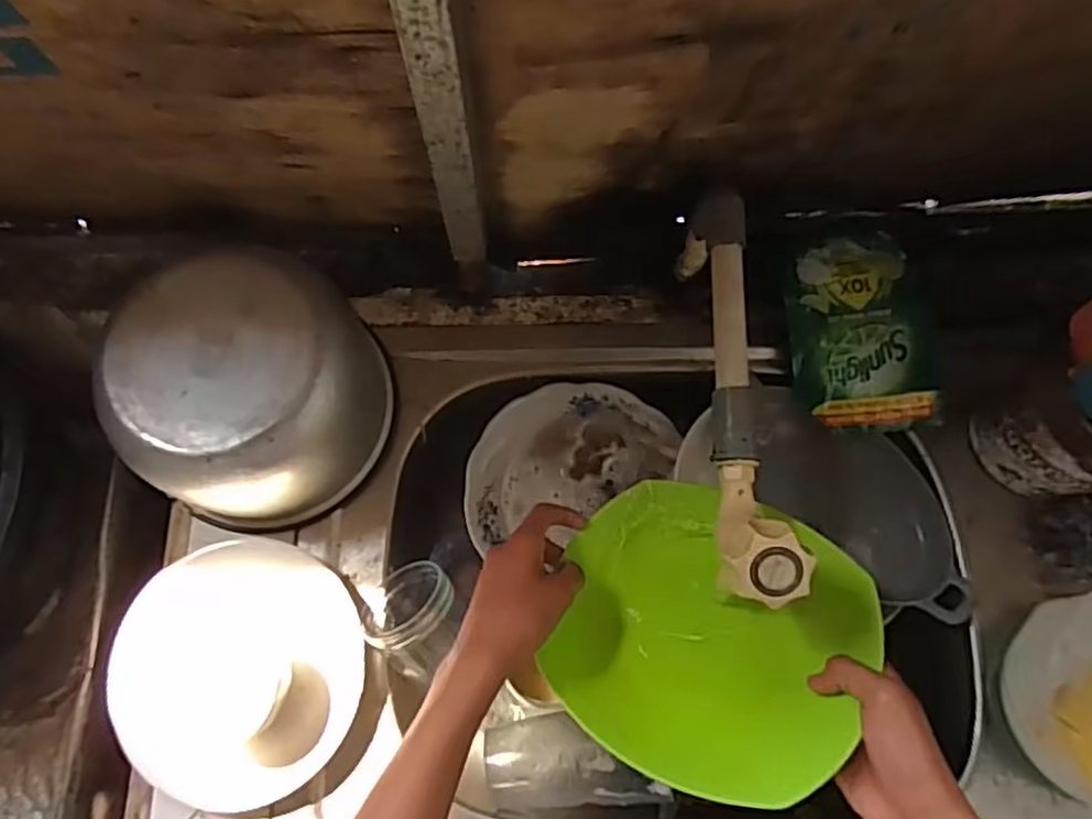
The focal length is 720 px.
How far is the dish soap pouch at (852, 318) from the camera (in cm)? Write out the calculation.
Edge pixels: (861, 232), (862, 429)
True size ≈ 17.4 cm
Size in the image = sqrt((862 - 861)^2 + (429 - 232)^2) = 197 px
Depth = focal length * true size / size in the image = 720 * 17.4 / 197 = 63.6 cm
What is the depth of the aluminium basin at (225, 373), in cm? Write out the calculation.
Edge pixels: (92, 395), (396, 395)
True size ≈ 24.8 cm
Size in the image = 396 - 92 = 304 px
Depth = focal length * true size / size in the image = 720 * 24.8 / 304 = 58.7 cm
